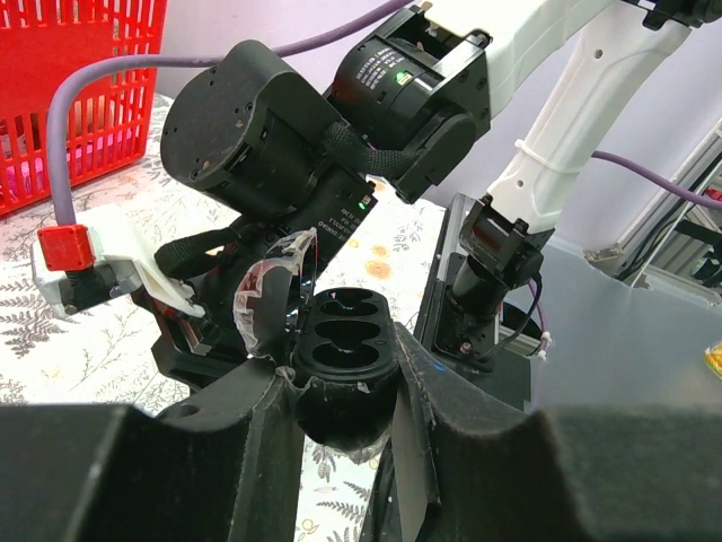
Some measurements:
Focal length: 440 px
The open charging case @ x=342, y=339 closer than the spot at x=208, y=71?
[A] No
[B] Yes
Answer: B
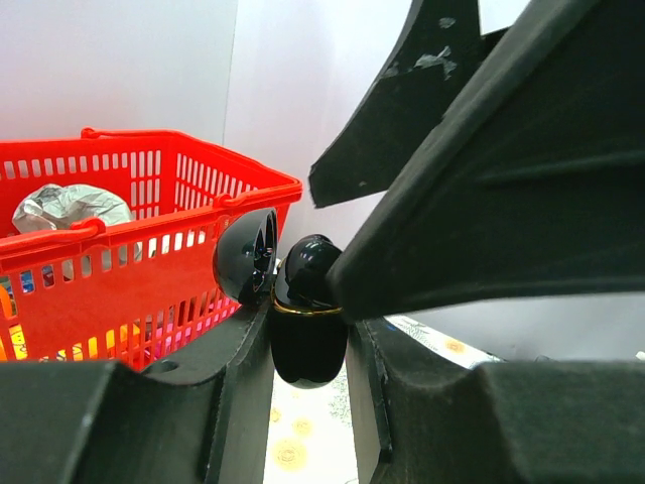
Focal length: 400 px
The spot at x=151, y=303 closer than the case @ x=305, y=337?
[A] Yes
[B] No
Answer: B
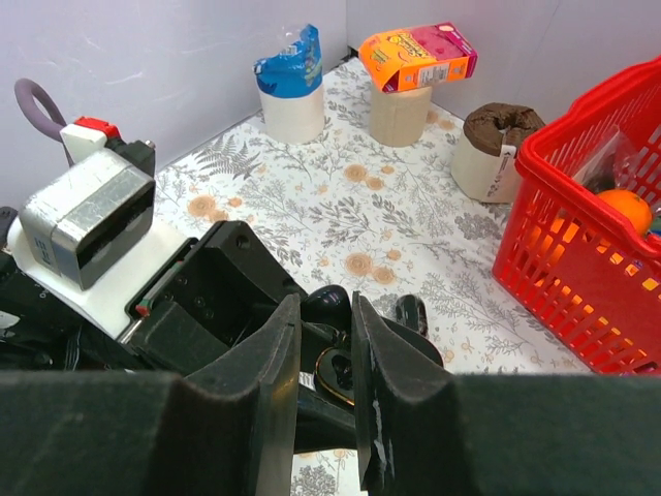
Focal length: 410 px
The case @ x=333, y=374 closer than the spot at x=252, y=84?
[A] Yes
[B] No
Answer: A
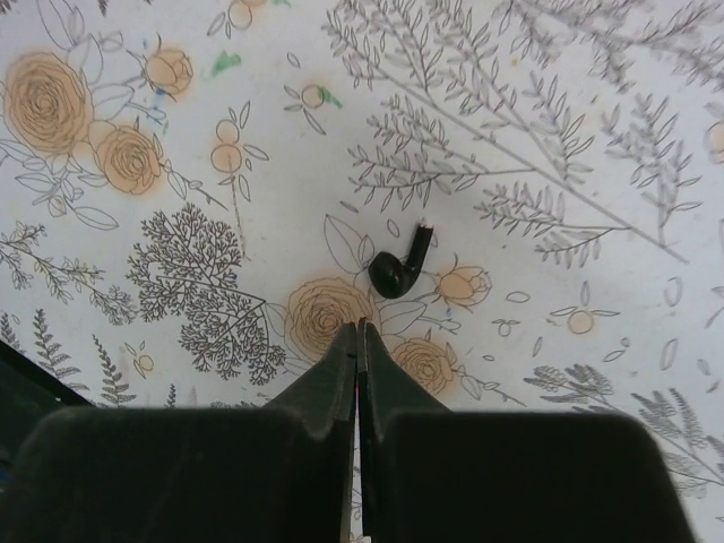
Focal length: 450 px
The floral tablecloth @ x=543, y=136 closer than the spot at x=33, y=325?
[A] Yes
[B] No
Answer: A
